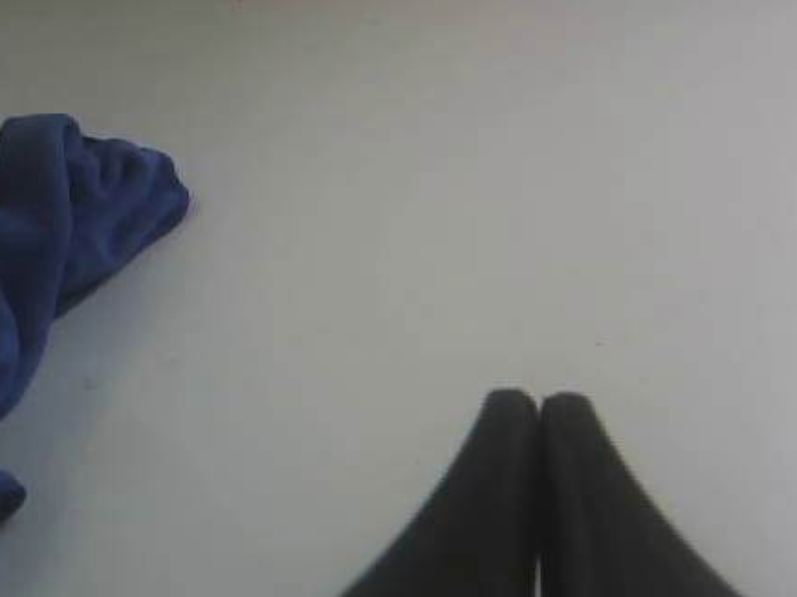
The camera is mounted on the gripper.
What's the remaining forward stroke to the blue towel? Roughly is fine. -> Around 25cm.
